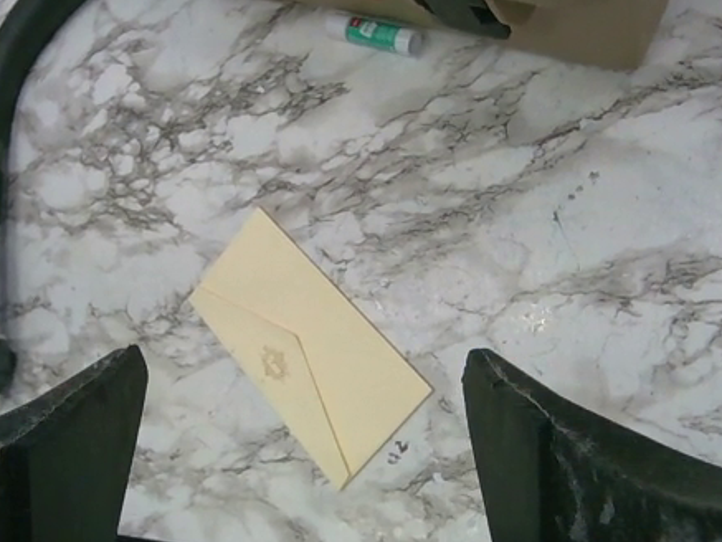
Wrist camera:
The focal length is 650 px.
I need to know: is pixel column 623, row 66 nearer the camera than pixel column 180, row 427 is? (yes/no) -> yes
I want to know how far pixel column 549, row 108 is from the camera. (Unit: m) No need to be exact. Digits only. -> 0.46
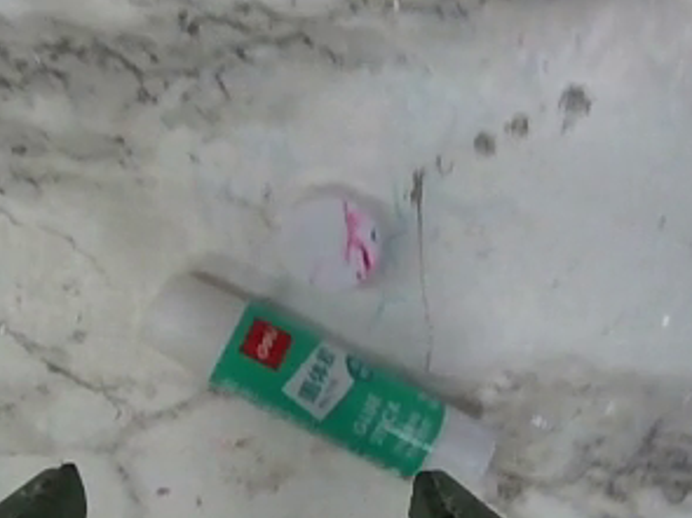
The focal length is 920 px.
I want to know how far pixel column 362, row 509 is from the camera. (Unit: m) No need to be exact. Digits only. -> 0.21
